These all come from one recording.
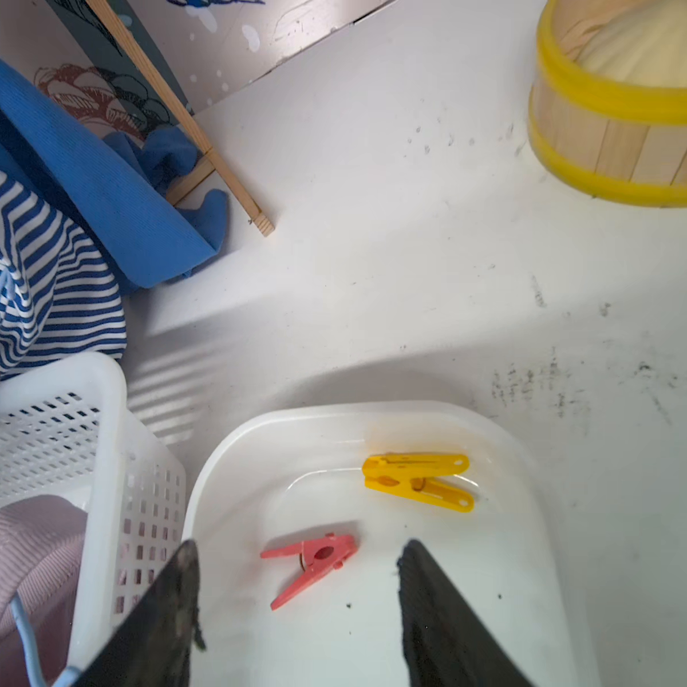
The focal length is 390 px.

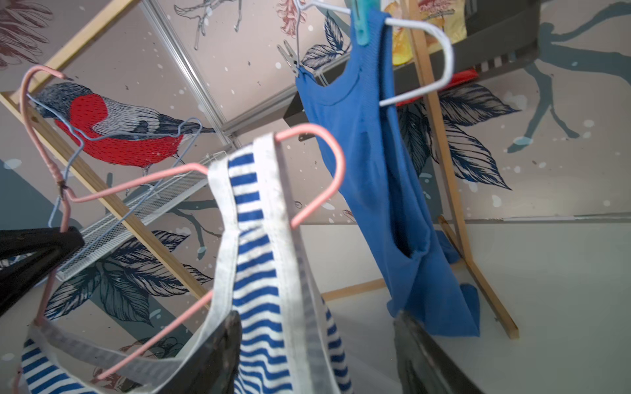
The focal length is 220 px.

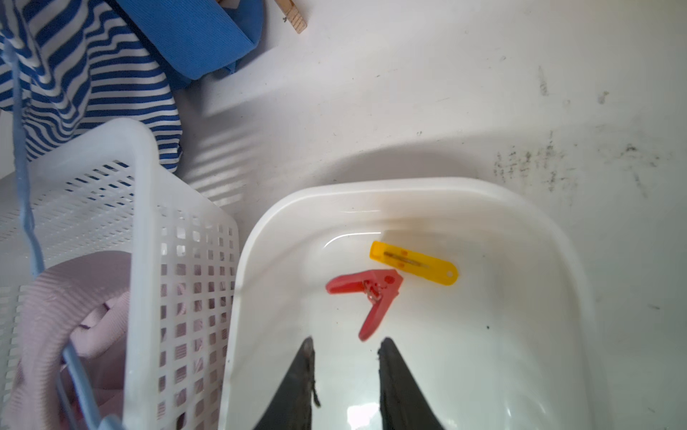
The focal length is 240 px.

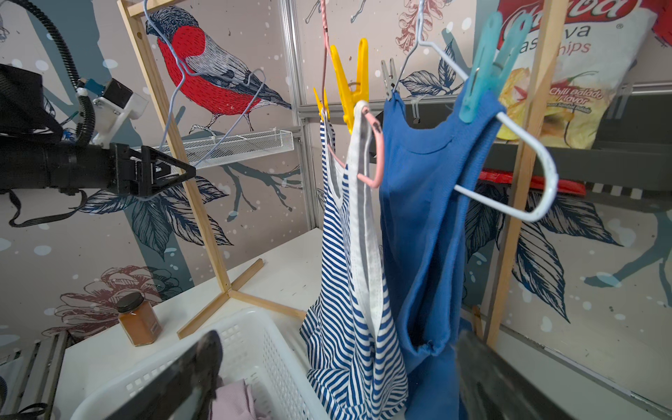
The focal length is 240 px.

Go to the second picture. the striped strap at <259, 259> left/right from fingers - left: 3.1 cm
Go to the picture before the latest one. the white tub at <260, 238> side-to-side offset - left: 5.0 cm
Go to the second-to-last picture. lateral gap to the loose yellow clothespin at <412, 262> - right: 4.4 cm
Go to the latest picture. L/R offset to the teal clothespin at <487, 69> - right: 8.9 cm
